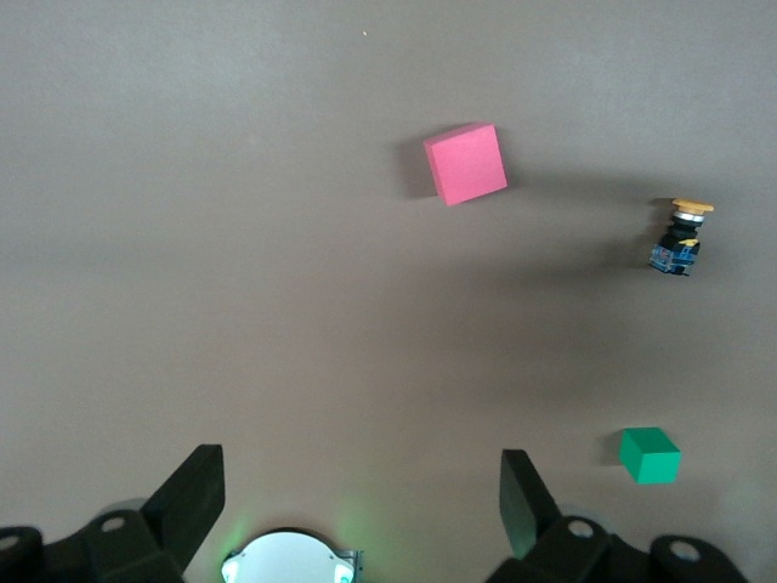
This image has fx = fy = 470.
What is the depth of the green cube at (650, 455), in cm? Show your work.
Real span ≈ 6.9 cm
Edge pixels: (650, 428), (650, 482)
Apparent span = 482 − 428 = 54 px
Distance = focal length × real span ÷ apparent span = 470 × 6.9 ÷ 54 = 60.1 cm
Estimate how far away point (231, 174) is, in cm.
48.4
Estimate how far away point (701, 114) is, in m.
0.482
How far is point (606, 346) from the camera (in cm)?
58.0
